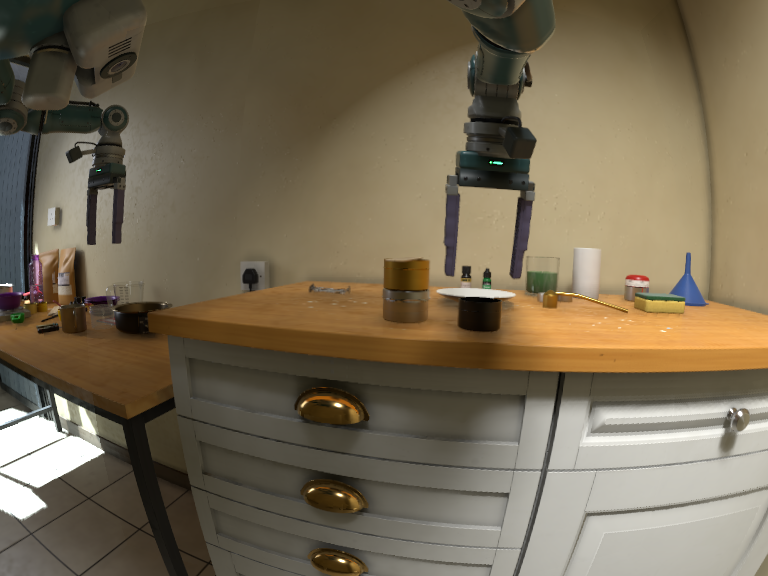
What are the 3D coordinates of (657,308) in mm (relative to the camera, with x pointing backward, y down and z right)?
(-584, 38, 513)

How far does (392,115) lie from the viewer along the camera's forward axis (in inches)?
38.79

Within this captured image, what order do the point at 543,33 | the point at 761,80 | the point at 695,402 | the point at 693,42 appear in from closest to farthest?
the point at 543,33, the point at 695,402, the point at 761,80, the point at 693,42

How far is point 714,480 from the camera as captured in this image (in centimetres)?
35.9

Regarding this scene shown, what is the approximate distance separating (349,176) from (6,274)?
232.5cm

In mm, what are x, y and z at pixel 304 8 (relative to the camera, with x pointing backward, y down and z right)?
(-1006, -929, -264)

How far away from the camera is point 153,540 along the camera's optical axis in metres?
0.95

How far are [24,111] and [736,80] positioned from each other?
5.063 ft

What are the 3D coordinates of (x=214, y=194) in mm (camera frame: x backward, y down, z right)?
(-1132, -306, -554)

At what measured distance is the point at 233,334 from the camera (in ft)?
1.51

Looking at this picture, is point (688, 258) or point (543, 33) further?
point (688, 258)

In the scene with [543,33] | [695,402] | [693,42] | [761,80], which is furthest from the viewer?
[693,42]

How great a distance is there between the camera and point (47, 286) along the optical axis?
4.284 ft

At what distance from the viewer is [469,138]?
1.289 feet

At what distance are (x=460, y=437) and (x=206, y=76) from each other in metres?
1.36

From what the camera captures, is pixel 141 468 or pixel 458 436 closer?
pixel 458 436

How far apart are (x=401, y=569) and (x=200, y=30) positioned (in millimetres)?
1717

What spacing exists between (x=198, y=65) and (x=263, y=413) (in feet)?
4.17

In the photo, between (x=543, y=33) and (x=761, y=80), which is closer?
(x=543, y=33)

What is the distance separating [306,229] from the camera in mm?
1072

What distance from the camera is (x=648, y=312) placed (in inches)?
23.24

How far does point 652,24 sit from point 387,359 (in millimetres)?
1277

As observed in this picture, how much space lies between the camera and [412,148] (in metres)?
0.98
